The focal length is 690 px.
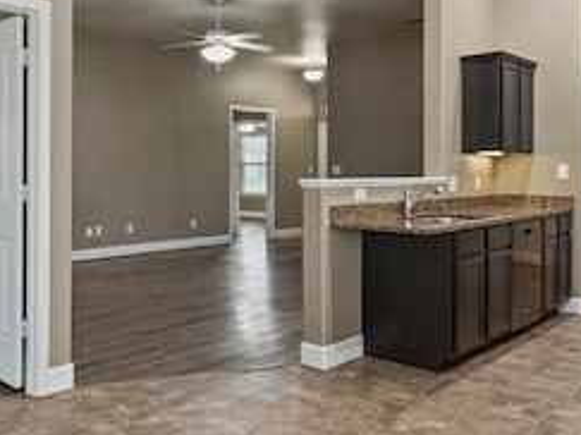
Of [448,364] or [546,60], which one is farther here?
[546,60]

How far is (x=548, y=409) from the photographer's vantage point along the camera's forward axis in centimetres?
374

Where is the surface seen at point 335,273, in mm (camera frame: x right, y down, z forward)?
(269, 347, 4399)

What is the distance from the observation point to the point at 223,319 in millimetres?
5649

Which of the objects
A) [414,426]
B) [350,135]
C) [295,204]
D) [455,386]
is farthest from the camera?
[295,204]

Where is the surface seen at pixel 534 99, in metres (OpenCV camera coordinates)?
(2.09, -1.04, 6.15)

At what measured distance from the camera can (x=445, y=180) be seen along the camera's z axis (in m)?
5.44

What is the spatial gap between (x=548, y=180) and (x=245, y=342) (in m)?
3.12

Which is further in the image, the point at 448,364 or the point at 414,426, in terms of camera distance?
the point at 448,364

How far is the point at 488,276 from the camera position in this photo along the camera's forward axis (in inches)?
185

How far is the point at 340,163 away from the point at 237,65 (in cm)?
240

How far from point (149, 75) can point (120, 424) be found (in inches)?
278

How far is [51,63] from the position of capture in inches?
141

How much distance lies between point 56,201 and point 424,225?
2177 mm

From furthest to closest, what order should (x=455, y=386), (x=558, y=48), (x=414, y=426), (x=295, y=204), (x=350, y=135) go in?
(x=295, y=204) → (x=350, y=135) → (x=558, y=48) → (x=455, y=386) → (x=414, y=426)

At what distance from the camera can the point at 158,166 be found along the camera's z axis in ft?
32.0

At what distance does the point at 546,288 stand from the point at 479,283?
4.23 ft

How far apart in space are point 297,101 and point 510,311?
309 inches

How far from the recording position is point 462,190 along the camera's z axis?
5.84 meters

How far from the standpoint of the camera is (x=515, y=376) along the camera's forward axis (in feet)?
14.1

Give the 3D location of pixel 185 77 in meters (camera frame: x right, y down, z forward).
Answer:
(-1.60, -2.11, 10.10)

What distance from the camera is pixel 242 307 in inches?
242

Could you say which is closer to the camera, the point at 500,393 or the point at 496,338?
the point at 500,393
